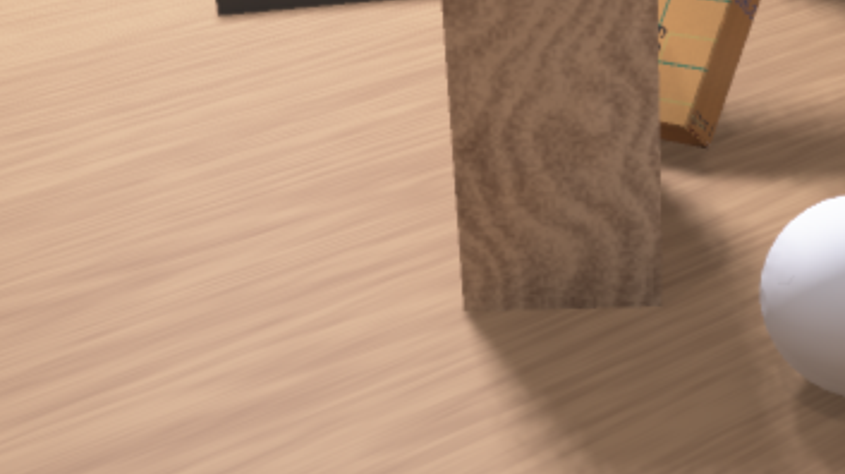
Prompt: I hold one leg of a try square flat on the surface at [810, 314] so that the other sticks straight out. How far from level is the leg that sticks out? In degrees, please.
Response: 11

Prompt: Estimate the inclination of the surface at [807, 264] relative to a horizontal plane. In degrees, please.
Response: 53

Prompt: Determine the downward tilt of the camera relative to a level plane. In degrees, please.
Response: 25

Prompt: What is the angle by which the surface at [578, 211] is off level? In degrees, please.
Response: 90

